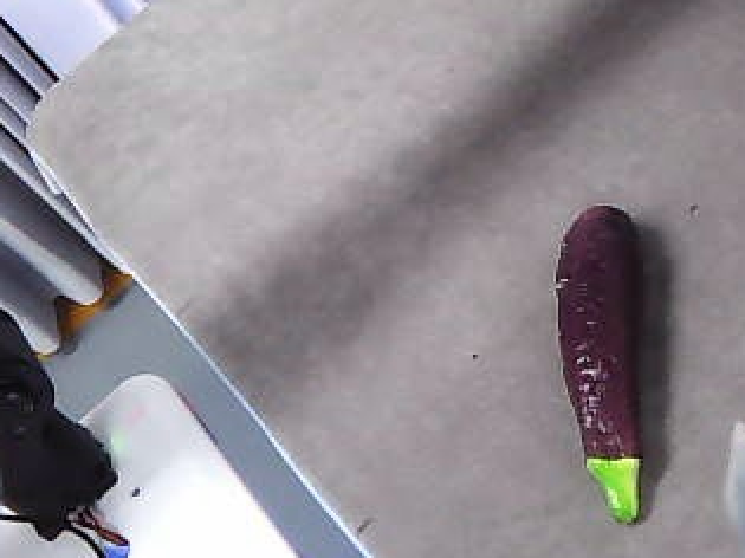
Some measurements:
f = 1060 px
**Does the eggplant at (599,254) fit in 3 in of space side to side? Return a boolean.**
true

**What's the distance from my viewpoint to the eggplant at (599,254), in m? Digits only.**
0.542

